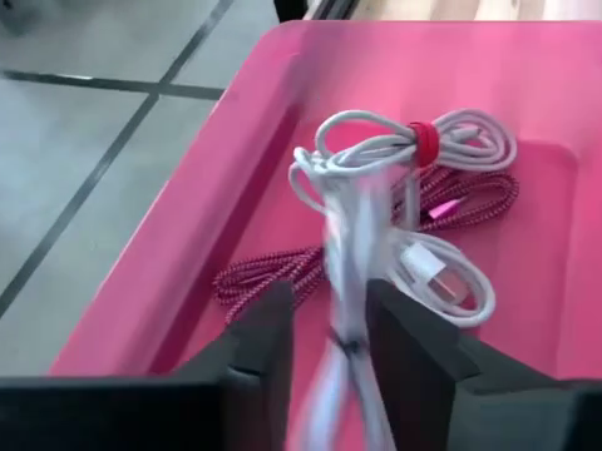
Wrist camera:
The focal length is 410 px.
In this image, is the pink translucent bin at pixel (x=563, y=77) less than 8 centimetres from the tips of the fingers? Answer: No.
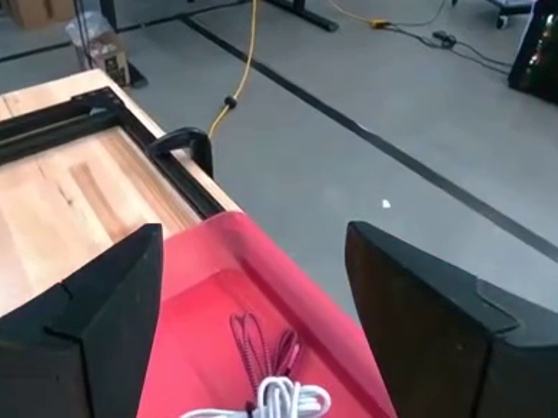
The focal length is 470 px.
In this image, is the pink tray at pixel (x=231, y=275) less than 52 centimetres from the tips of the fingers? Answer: Yes.
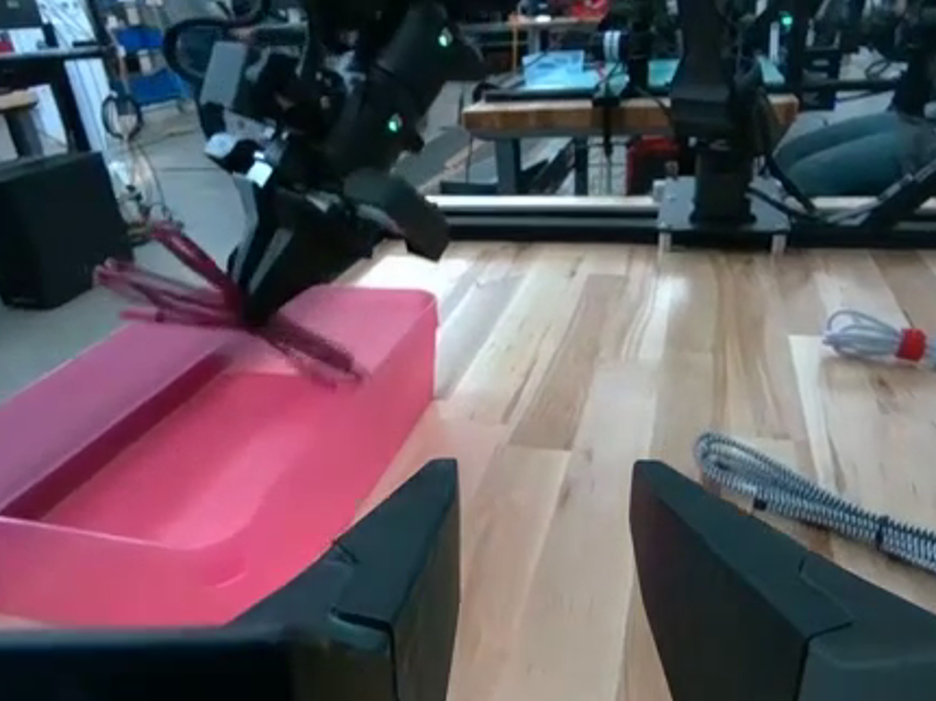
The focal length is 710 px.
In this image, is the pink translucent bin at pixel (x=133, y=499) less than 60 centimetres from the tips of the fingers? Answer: Yes.
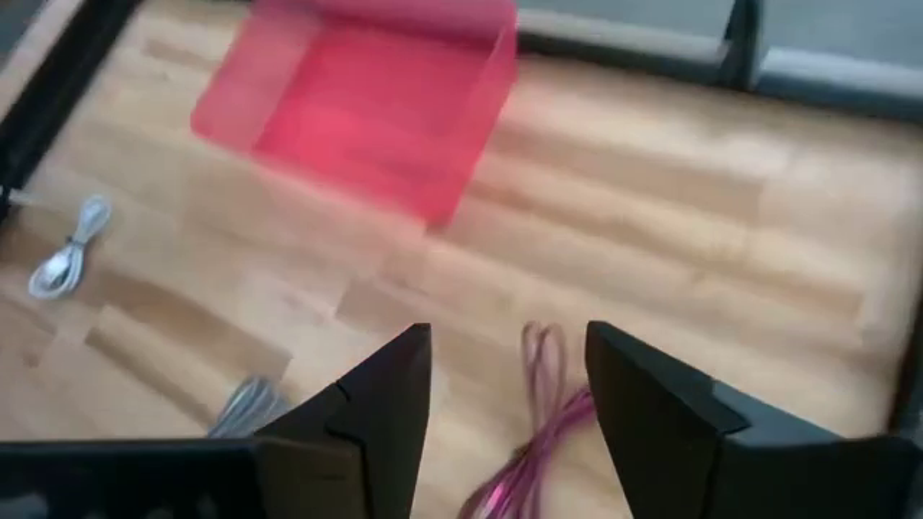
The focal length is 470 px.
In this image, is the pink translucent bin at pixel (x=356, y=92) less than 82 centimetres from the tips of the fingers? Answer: Yes.
